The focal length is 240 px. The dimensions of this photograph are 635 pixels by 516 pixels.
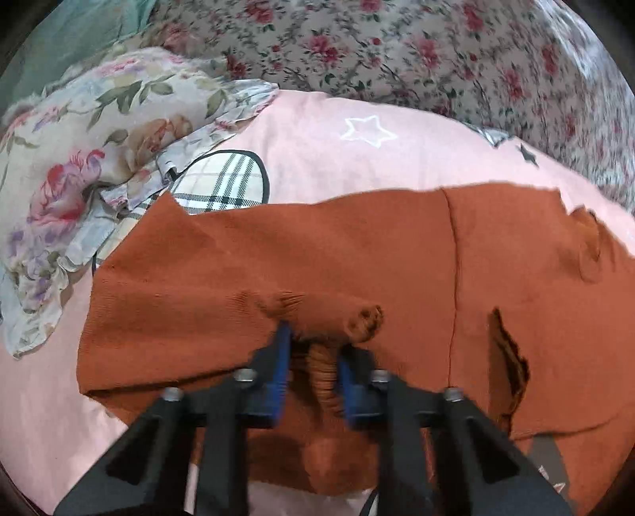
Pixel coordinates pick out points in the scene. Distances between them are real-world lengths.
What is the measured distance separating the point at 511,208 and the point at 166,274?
270 mm

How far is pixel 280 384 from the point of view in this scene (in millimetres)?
81

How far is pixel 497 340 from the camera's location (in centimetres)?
11.1

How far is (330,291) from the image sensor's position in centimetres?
13.6

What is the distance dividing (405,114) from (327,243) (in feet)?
0.75

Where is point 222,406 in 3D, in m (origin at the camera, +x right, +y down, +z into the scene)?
(-0.028, 0.044, 0.065)

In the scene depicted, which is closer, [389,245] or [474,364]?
[474,364]

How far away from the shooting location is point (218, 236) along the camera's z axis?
0.517ft

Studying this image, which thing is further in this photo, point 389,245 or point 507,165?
point 507,165

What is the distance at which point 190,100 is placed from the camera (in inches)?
8.27

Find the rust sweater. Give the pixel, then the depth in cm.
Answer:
[357, 254], 14.9 cm

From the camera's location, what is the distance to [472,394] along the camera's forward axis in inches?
3.81

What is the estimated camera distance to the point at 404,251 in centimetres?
14.8

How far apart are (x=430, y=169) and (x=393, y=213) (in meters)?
0.09

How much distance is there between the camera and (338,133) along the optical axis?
223 millimetres

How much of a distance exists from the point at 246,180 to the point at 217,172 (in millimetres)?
34

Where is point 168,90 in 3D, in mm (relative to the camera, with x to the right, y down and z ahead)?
(-164, -202, 188)
